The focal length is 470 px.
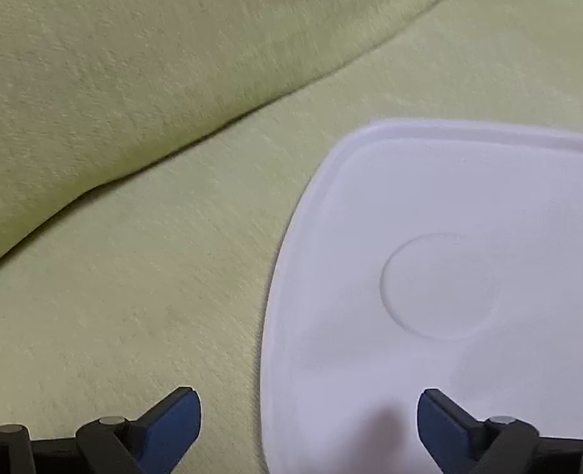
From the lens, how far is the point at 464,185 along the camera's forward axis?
229mm

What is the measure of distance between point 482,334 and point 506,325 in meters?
0.011

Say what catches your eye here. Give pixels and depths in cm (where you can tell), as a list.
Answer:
- white plastic lid (530, 305): 17.8 cm
- light green sofa seat (120, 318)

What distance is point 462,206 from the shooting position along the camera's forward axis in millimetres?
220

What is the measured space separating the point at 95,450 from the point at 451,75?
35.5 centimetres

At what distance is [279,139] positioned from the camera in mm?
306

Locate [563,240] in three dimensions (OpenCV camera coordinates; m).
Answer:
(0.127, -0.001, 0.196)

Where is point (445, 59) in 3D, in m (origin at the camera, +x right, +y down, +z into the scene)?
(0.127, -0.151, 0.363)

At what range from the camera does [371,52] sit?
1.266ft

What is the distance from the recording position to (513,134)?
24.8cm

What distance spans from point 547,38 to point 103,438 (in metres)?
0.461

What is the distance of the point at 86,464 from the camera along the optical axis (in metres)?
0.078

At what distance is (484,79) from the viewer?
13.28 inches

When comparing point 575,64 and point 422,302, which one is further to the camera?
point 575,64

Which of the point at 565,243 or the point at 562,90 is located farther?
the point at 562,90

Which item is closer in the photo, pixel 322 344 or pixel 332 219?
pixel 322 344

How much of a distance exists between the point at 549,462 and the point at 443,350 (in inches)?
3.74

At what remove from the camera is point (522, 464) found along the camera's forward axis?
0.073m
